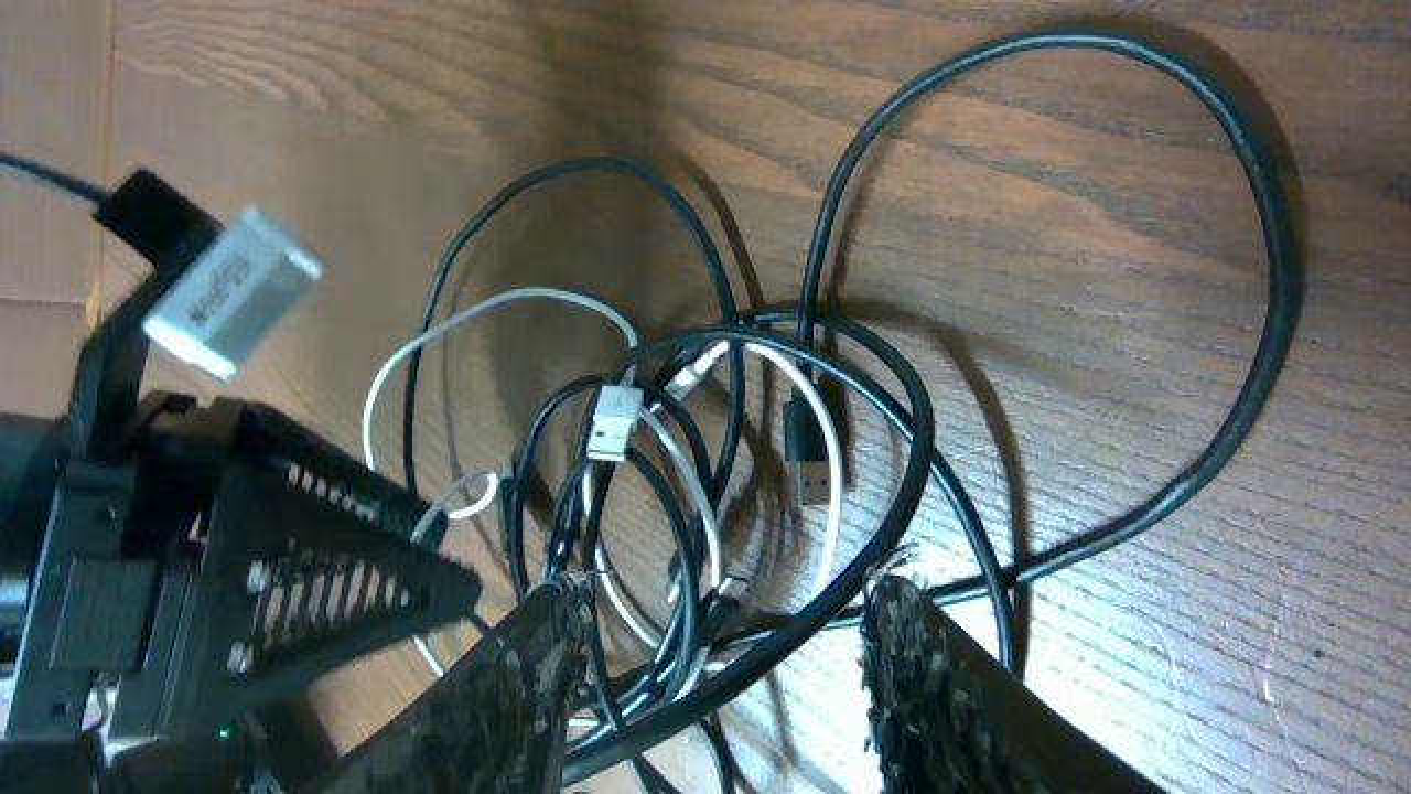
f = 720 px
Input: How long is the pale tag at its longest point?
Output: 4.2 cm
